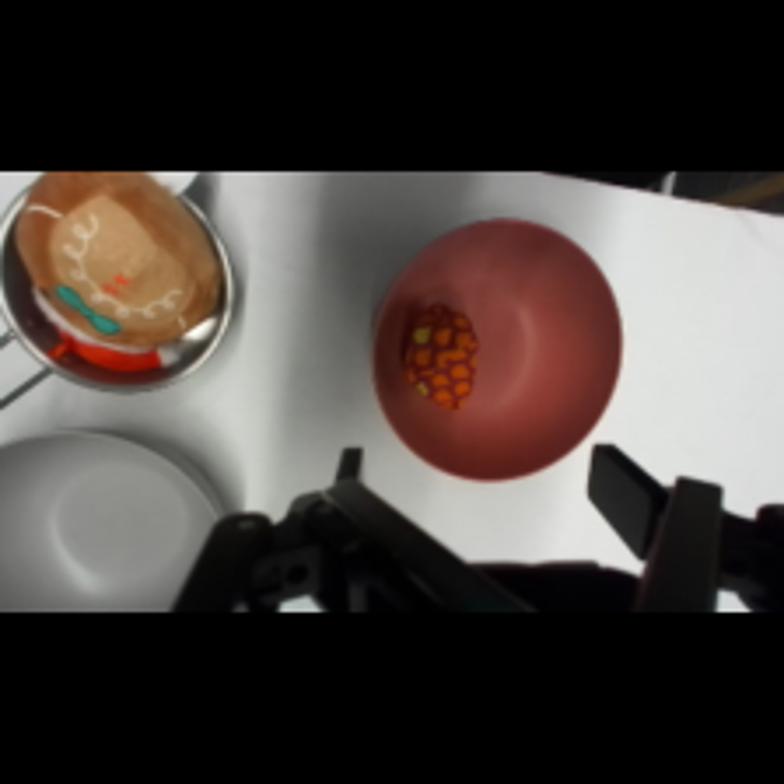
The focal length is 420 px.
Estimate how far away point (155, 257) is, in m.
0.218
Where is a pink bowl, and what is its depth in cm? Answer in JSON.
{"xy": [579, 288], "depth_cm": 29.7}
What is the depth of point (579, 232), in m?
0.337
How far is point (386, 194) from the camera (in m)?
0.309
